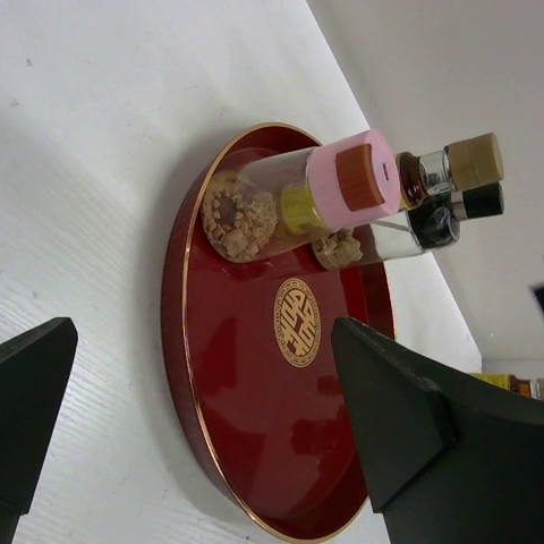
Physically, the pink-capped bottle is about 11.5 centimeters in length.
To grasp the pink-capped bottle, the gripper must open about 5.1 centimeters.
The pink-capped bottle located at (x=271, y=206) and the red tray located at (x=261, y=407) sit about 13.6 centimeters from each other.
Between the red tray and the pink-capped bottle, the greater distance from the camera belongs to the red tray.
